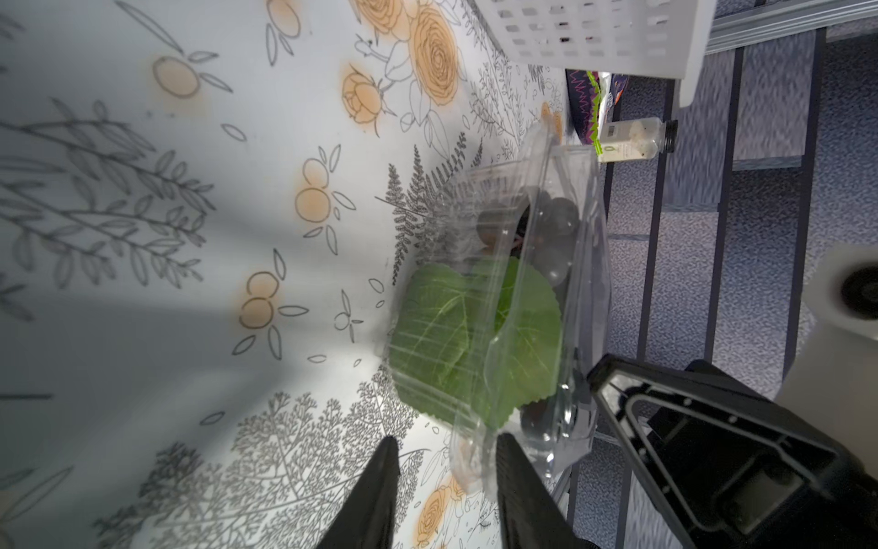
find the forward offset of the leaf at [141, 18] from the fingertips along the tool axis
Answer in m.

about 0.021 metres

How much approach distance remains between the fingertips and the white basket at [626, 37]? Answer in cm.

about 11.2 centimetres

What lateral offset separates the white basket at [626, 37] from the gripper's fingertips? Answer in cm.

8.5 centimetres to the right

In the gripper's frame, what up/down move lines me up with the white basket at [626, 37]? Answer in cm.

11.5 centimetres up

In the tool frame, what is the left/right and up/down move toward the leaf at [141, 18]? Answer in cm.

6.6 centimetres to the left, 10.4 centimetres up

